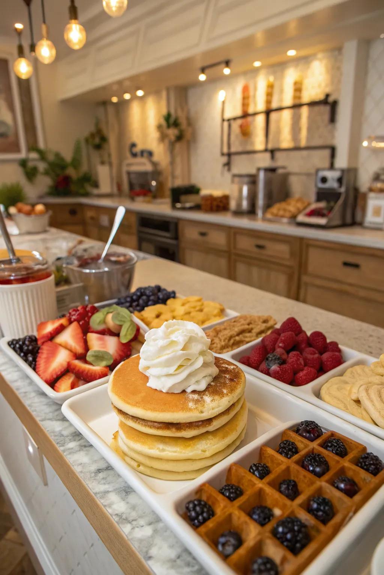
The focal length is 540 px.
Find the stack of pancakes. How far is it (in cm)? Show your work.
Pixel: (177, 422)
Opposite edges: (119, 424), (246, 418)
Apparent size = √((246 − 119)² + (424 − 418)²) = 127 px
Actual size ≈ 10.4 cm
Distance from the camera = focal length × actual size / apparent size = 540 × 10.4 / 127 = 44.2 cm
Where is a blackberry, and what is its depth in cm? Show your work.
Pixel: (292, 534)
Opposite edges: (278, 521), (305, 546)
Apparent size = √((305 − 278)² + (546 − 521)²) = 37 px
Actual size ≈ 2.5 cm
Distance from the camera = focal length × actual size / apparent size = 540 × 2.5 / 37 = 36.5 cm
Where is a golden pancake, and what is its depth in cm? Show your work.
Pixel: (174, 404)
Opposite edges: (109, 394), (243, 393)
Apparent size = √((243 − 109)² + (394 − 393)²) = 134 px
Actual size ≈ 11.1 cm
Distance from the camera = focal length × actual size / apparent size = 540 × 11.1 / 134 = 44.7 cm
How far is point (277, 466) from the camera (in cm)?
42.4
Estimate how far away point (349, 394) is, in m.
0.503
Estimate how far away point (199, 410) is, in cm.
43.4
